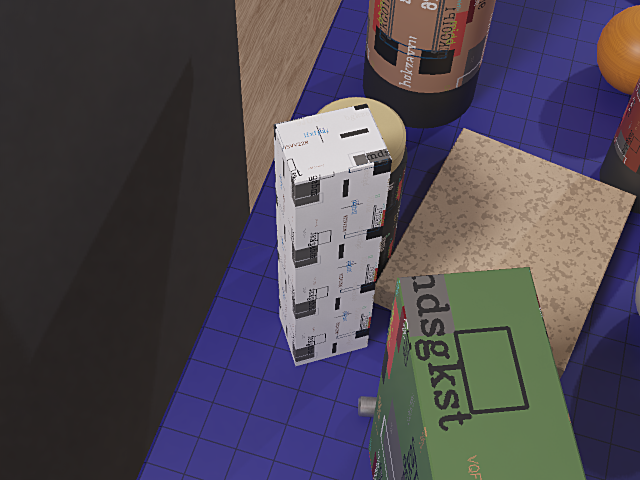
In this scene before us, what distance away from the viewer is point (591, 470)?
1.912 ft

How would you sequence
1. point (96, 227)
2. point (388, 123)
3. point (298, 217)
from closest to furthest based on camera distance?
1. point (298, 217)
2. point (388, 123)
3. point (96, 227)

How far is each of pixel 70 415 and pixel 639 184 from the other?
576mm

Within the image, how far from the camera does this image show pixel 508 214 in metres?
0.659

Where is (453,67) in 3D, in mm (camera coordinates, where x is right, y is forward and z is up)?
(94, 678, 122)

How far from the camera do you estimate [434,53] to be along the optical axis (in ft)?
2.172

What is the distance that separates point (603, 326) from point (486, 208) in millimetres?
111

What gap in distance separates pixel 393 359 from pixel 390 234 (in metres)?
0.180

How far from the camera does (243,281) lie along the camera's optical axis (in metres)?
0.651

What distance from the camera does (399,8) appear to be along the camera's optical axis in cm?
63.9

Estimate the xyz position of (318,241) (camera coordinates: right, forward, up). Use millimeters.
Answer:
(-1, 501, -1)

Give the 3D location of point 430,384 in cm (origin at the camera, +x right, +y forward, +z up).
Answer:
(4.5, 39.0, -5.9)

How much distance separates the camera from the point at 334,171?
1.494ft

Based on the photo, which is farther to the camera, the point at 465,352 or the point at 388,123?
the point at 388,123

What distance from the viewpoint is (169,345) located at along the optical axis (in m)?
1.211

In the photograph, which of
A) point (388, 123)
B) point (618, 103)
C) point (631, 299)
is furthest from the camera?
point (618, 103)

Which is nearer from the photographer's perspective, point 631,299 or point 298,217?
point 298,217

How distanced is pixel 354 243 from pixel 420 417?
147 millimetres

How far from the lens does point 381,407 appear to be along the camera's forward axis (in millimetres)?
508

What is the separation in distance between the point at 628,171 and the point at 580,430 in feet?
0.611

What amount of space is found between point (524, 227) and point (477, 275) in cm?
24.6

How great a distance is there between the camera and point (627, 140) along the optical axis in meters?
0.650

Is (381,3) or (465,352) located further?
(381,3)
